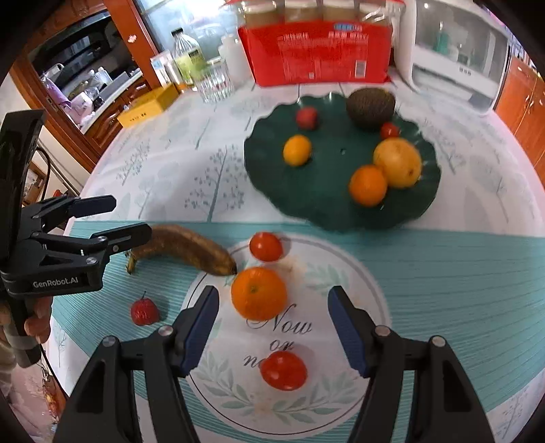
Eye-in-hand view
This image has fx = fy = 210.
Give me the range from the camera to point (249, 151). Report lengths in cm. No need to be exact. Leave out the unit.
23
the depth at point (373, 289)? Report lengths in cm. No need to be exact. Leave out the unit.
17
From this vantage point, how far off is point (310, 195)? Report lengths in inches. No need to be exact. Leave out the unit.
8
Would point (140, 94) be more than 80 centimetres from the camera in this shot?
Yes
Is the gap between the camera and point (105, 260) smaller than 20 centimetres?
Yes
